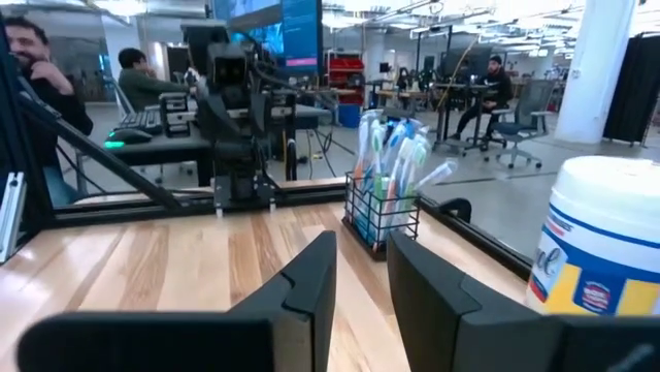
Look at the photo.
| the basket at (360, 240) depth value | 0.57m |
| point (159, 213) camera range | 0.65m |
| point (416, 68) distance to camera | 5.12m |
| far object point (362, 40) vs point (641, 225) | Point (362, 40) |
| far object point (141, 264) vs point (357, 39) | Point (357, 39) |
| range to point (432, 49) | 5.09m |
